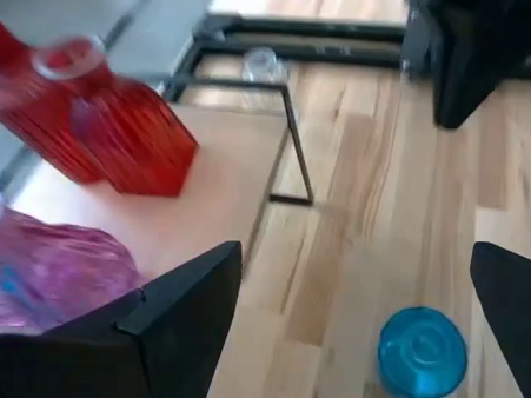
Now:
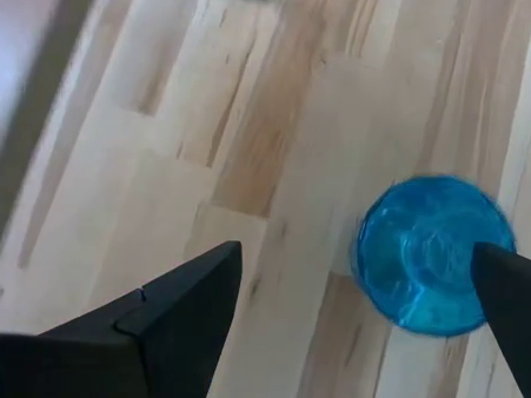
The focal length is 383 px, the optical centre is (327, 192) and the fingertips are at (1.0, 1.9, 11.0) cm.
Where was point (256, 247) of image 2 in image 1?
[315, 366]
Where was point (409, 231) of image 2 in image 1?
[405, 337]
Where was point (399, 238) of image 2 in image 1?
[400, 343]
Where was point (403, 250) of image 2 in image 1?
[403, 350]
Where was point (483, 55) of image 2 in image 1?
[447, 231]
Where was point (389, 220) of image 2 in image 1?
[394, 332]
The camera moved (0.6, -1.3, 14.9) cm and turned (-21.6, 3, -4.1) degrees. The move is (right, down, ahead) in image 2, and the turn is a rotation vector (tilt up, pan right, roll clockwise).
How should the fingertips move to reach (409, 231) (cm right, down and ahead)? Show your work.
Match in image 1: (405, 337)
Lens distortion: too large to triangulate
Depth ≈ 13.5 cm
Right of the camera = (x - centre x) × depth / focal length = (409 - 327) × 13.5 / 383 = 2.9 cm
Down from the camera = (y - centre y) × depth / focal length = (231 - 192) × 13.5 / 383 = 1.4 cm
Offset = (right, down, depth) - fingertips = (2.9, 1.4, 13.5) - (1.0, 1.9, 11.0) = (1.9, -0.5, 2.5) cm
Would closing now pinch that exact spot? no
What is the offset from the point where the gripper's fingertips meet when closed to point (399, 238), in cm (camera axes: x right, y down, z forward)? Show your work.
Match in image 1: (400, 343)
Lens distortion: small
Without the rotation = (400, 343) rotated by (21.6, -3, 4.1) degrees = (370, 195)
Disparity in y = 195 - 238 = -43 px
Pixels from centre = 195 - 192 = 3 px
Depth = (focal length × move down - pixels from centre × move ahead) / disparity = (383 × (-1.3) - 3 × 14.9) / (-43) = (-497.9 - 44.7) / (-43) = -542.6 / (-43) = 12.6 cm
Right of the camera = (x - centre x) × depth / focal length = (399 - 327) × 12.6 / 383 = 2.4 cm
Down from the camera = (y - centre y) × depth / focal length = (238 - 192) × 12.6 / 383 = 1.5 cm
Offset = (right, down, depth) - fingertips = (2.4, 1.5, 12.6) - (1.0, 1.9, 11.0) = (1.4, -0.4, 1.6) cm
Would closing now pinch that exact spot? no
